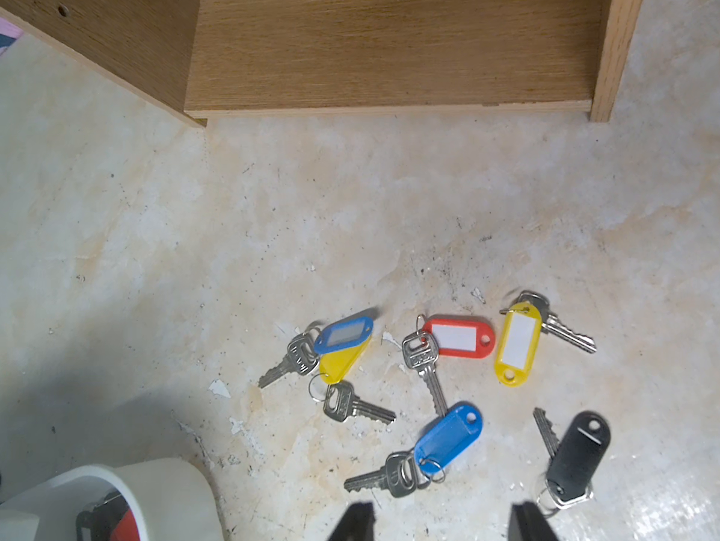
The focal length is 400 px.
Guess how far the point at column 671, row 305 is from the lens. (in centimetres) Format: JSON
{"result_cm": 20.5}
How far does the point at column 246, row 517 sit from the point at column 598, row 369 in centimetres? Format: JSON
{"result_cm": 26.2}
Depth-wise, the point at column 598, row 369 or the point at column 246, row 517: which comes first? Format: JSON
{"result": "point at column 598, row 369"}
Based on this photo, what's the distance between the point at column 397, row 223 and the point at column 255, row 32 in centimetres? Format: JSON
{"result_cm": 17.3}
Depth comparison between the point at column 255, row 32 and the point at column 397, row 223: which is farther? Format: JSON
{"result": "point at column 255, row 32"}
